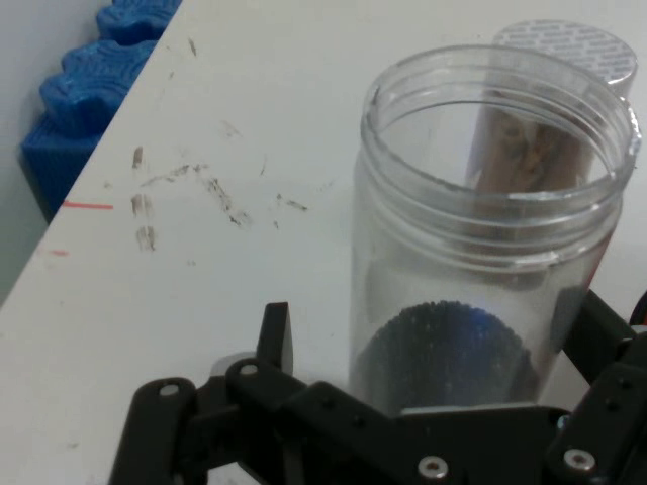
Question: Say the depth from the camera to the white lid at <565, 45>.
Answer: 29 centimetres

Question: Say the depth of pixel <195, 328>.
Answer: 33 centimetres

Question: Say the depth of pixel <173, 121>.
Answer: 46 centimetres

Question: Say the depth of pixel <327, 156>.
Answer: 43 centimetres

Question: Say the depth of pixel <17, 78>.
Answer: 58 centimetres

